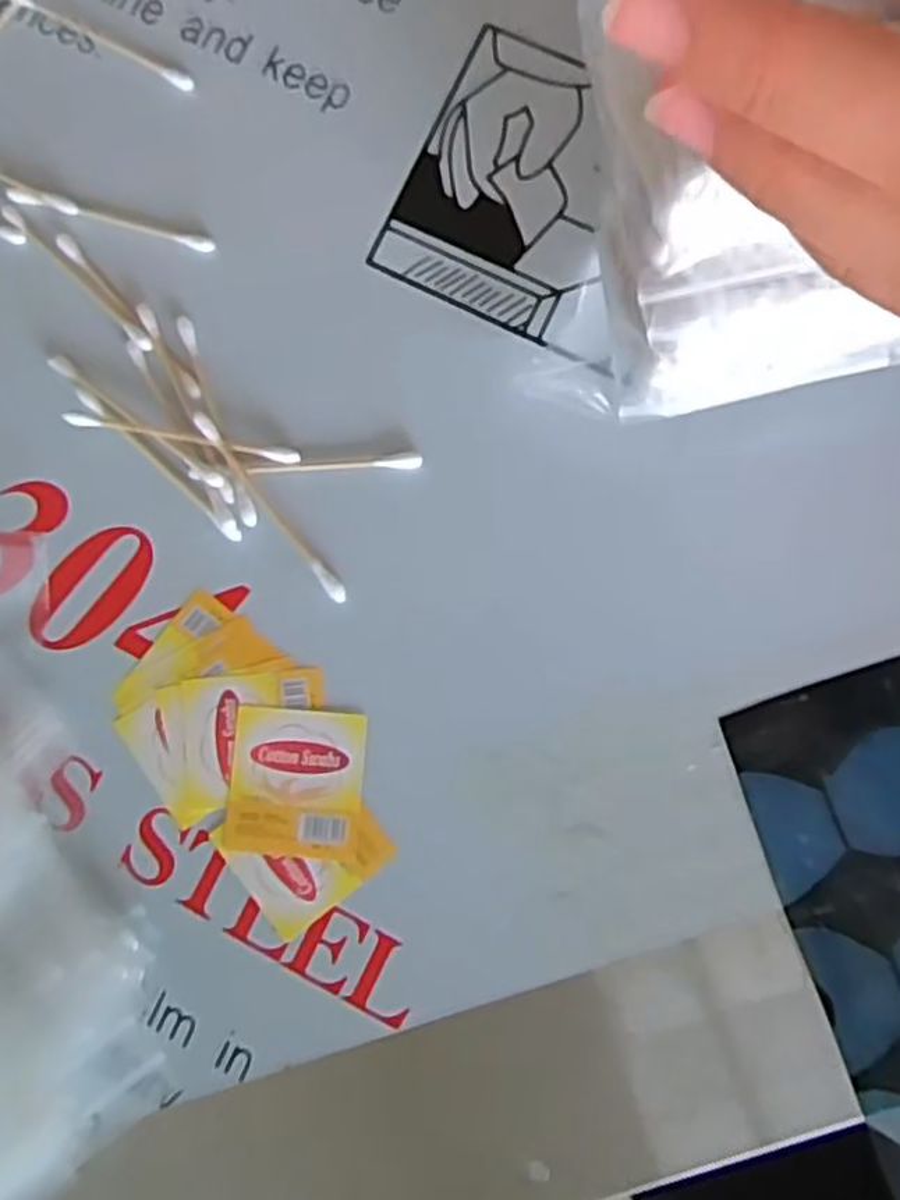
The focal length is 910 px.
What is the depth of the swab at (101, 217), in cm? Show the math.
Opposite edges: (3, 194), (214, 247)
Actual size ≈ 6.9 cm
Size in the image = sqrt((214 - 3)^2 + (247 - 194)^2) = 218 px
Distance from the camera = focal length * actual size / size in the image = 910 * 6.9 / 218 = 28.8 cm
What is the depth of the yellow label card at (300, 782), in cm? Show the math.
Opposite edges: (290, 709), (290, 857)
Actual size ≈ 4.4 cm
Size in the image = 857 - 709 = 148 px
Distance from the camera = focal length * actual size / size in the image = 910 * 4.4 / 148 = 27.1 cm
